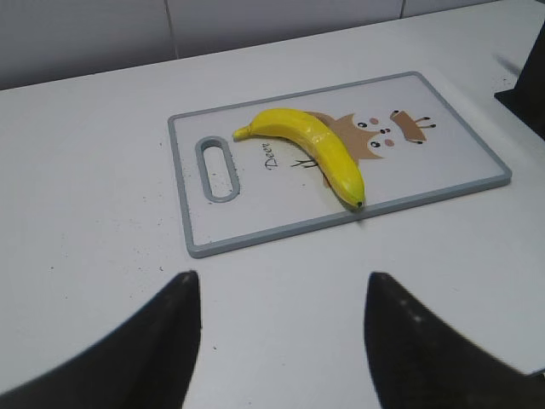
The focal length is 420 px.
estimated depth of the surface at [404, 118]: 534 millimetres
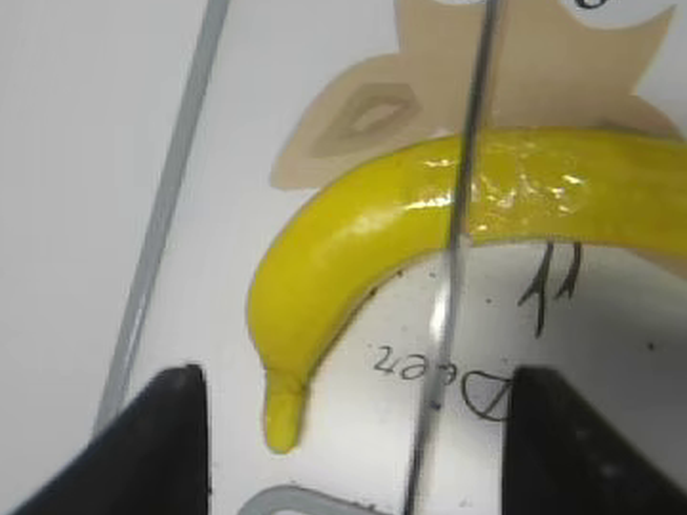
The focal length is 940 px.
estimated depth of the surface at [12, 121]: 342 millimetres
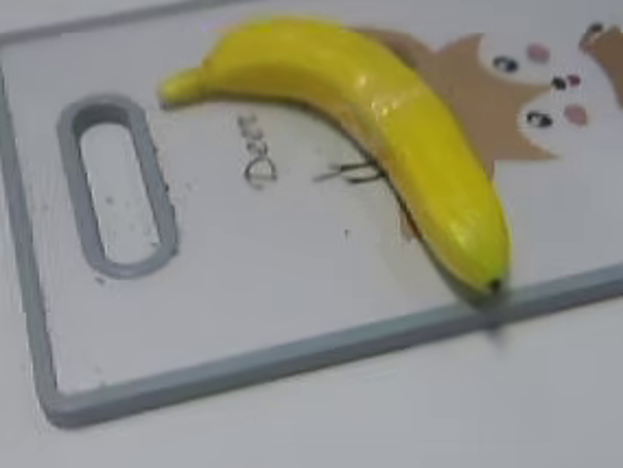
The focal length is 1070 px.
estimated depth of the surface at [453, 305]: 422 millimetres
